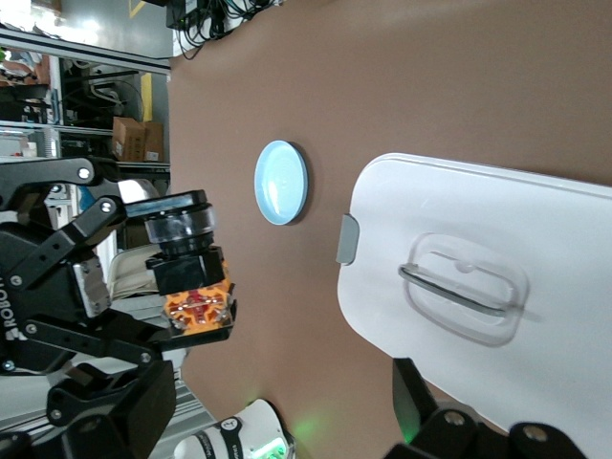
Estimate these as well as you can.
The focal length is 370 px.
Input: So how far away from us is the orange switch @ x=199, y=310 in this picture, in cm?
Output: About 18.7 cm
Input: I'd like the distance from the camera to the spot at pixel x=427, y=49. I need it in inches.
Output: About 21.4 in
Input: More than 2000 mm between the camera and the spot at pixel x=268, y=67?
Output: No
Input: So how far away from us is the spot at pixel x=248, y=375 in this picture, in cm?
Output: About 104.5 cm
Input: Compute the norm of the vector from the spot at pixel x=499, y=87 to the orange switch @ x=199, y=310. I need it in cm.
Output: About 47.1 cm
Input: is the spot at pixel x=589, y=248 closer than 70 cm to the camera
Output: Yes
